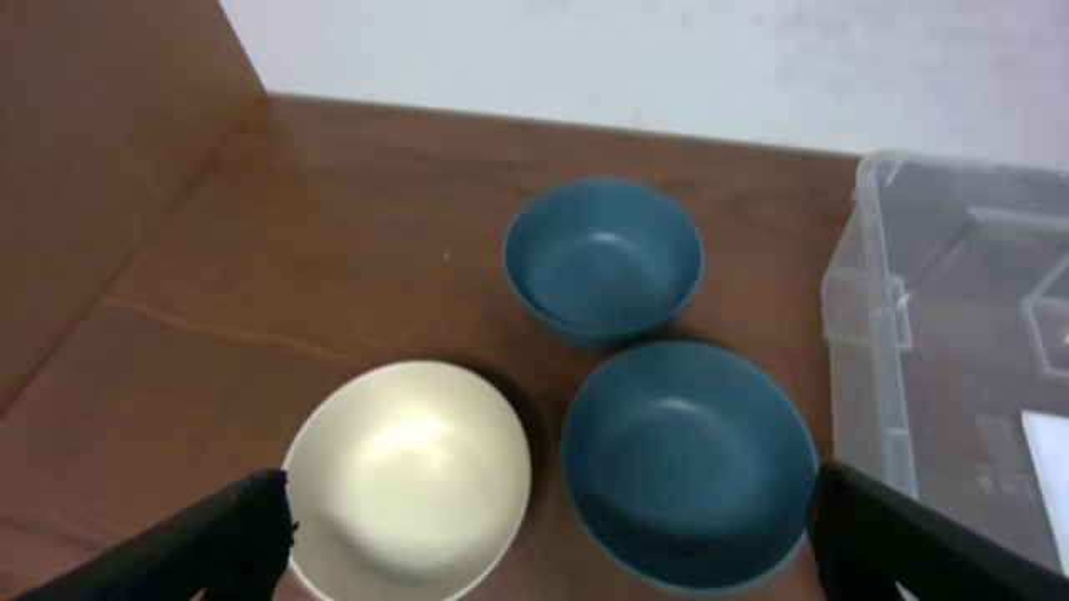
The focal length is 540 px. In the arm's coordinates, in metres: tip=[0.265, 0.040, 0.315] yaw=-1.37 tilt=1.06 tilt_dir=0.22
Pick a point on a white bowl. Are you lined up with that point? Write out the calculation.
White bowl: at (406, 464)
Going straight down, the gripper lands: below the image
Gap right in the image ≈ -0.112 m
Gap up in the image ≈ 0.110 m
Image right, in the arm's axes = (cos(yaw), sin(yaw)) = (cos(-1.37), sin(-1.37)) = (0.199, -0.980)
Image up, in the arm's axes = (-sin(yaw), cos(yaw)) = (0.980, 0.199)
Move = gap right × image right + gap up × image up = -0.112 × (0.199, -0.980) + 0.110 × (0.980, 0.199) = (0.086, 0.132) m
Goal = tip + move = (0.265, 0.040) + (0.086, 0.132) = (0.351, 0.172) m
Distance to move = √(0.086² + 0.132²) = 0.158 m
Lined up (within 0.02 m)? 0.158 ≥ 0.02, so no
